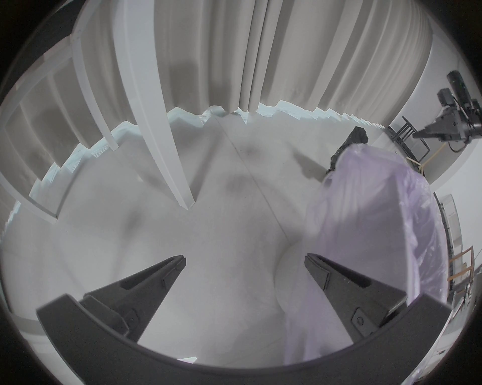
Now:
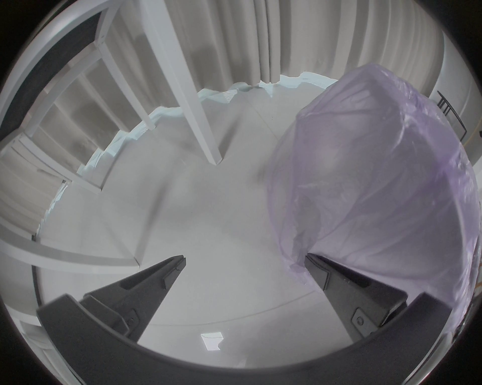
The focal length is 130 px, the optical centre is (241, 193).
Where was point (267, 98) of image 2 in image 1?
[243, 126]
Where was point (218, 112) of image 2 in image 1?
[190, 138]
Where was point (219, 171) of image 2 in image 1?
[192, 214]
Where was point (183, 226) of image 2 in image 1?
hidden
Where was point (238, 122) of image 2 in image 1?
[212, 153]
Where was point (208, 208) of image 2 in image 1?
hidden
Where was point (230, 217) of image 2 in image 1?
[208, 269]
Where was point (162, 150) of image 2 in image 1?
[125, 179]
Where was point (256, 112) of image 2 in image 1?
[231, 143]
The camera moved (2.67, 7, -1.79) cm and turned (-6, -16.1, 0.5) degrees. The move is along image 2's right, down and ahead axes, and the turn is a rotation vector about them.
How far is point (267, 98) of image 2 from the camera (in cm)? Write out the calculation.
Same point in image 1: (243, 126)
Lens distortion: too large to triangulate
Depth ≈ 43.0 cm
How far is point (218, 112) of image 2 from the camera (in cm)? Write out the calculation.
Same point in image 1: (190, 138)
Lens distortion: too large to triangulate
Depth ≈ 41.7 cm
